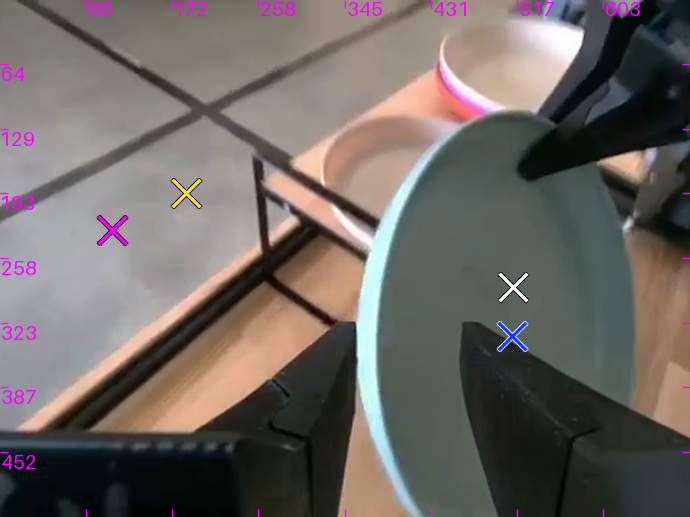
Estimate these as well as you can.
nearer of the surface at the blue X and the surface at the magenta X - The surface at the blue X.
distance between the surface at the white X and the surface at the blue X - 2 cm.
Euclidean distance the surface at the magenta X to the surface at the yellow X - 30 cm.
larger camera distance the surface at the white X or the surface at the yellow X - The surface at the yellow X.
